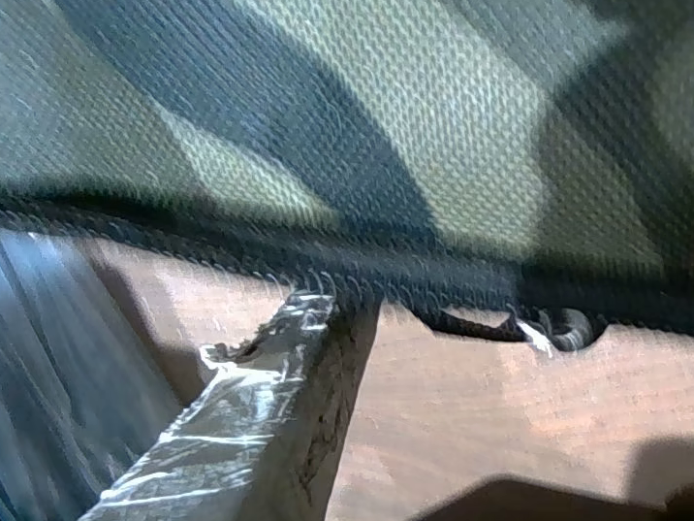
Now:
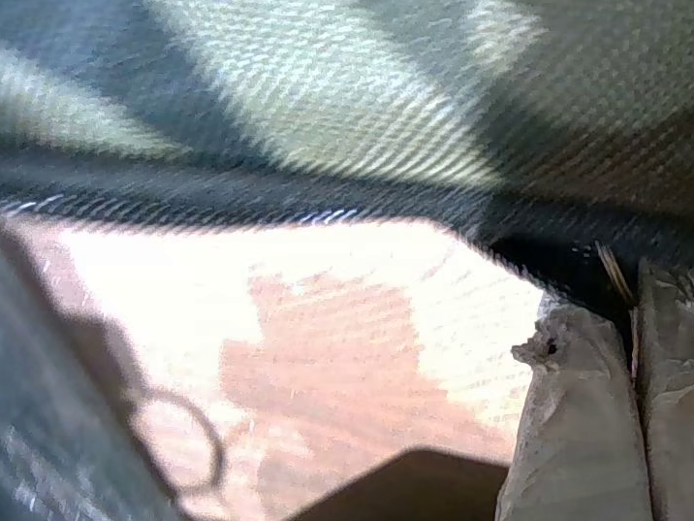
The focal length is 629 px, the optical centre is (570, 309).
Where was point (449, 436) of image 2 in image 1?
[532, 465]
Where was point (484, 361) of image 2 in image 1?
[568, 389]
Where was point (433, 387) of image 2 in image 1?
[517, 415]
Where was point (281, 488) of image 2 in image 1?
[362, 515]
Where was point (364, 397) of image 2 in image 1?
[446, 426]
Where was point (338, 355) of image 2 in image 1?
[421, 384]
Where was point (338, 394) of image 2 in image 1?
[420, 423]
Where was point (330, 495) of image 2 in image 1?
out of view
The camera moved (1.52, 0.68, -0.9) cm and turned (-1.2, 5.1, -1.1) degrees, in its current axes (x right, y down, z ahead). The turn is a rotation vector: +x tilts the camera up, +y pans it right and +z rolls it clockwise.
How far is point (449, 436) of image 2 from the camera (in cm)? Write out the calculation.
Match in image 1: (532, 465)
Lens distortion: small
Without the rotation = (532, 465) rotated by (1.2, -5.1, 1.1) degrees = (473, 451)
Shift in x = 473 − 449 = 24 px
Pixels from centre = 473 − 570 = -97 px
Depth = (focal length × move right − pixels from centre × move ahead) / shift = (629 × 1.52 − (-97) × (-0.9)) / 24 = (956.08 − 87.3) / 24 = 868.78 / 24 = 36.2 cm
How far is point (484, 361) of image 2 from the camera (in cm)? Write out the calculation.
Match in image 1: (568, 389)
Lens distortion: small
Without the rotation = (568, 389) rotated by (1.2, -5.1, 1.1) degrees = (511, 375)
Shift in x = 511 − 484 = 27 px
Pixels from centre = 511 − 570 = -59 px
Depth = (focal length × move right − pixels from centre × move ahead) / shift = (629 × 1.52 − (-59) × (-0.9)) / 27 = (956.08 − 53.1) / 27 = 902.98 / 27 = 33.4 cm
